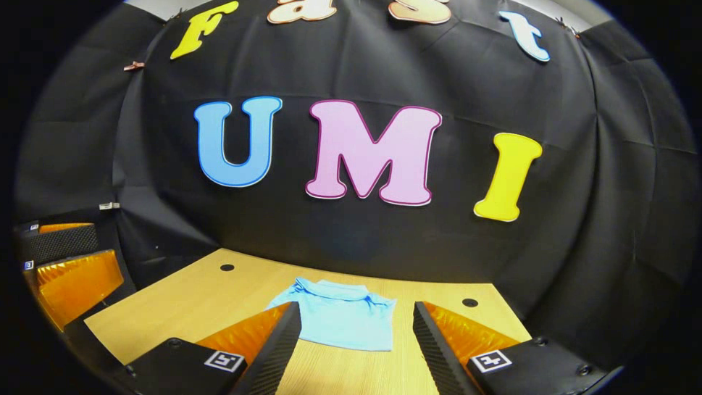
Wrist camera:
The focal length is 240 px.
the point at <227, 319>/the shirt located at <341, 316> farther from lens = the shirt located at <341, 316>
distance camera to the point at <348, 41> = 544 millimetres
the point at <285, 248> distance to camera = 774 millimetres
camera depth of the point at <371, 175> = 633 millimetres
the point at <514, 206> distance from viewpoint = 590 millimetres
